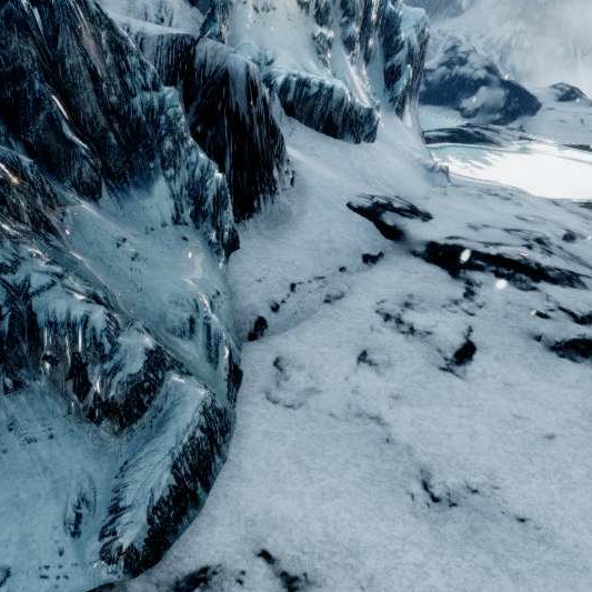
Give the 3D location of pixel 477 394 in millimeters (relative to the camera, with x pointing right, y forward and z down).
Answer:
(2451, 4920, 1360)

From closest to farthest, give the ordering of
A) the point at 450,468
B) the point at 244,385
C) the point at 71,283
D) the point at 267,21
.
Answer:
1. the point at 71,283
2. the point at 450,468
3. the point at 244,385
4. the point at 267,21

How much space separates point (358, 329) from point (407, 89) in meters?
16.0

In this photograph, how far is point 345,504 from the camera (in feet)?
11.5

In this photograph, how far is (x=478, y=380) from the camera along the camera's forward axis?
515 cm

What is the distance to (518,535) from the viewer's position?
3.48m

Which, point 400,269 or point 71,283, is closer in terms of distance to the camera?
point 71,283

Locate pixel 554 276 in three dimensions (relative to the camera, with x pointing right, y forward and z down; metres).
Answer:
(5.26, 7.57, -0.38)

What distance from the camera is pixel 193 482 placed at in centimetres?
316

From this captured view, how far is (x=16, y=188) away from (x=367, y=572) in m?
4.61

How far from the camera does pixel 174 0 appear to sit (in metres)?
10.5

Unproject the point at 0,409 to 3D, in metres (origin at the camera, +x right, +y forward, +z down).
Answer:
(-2.34, 2.65, 0.90)

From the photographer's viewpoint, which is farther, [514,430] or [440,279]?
[440,279]

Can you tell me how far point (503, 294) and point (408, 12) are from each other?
18225 mm

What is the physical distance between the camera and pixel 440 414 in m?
4.55

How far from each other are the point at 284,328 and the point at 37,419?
341 centimetres

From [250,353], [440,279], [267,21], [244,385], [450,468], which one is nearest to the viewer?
[450,468]

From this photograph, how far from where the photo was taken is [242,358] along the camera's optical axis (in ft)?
16.1

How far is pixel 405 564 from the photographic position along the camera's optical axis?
10.3ft

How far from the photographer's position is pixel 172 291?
13.8ft

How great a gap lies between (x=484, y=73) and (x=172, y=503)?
1945 inches

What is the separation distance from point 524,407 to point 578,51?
95.2 meters

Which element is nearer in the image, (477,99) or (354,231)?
(354,231)
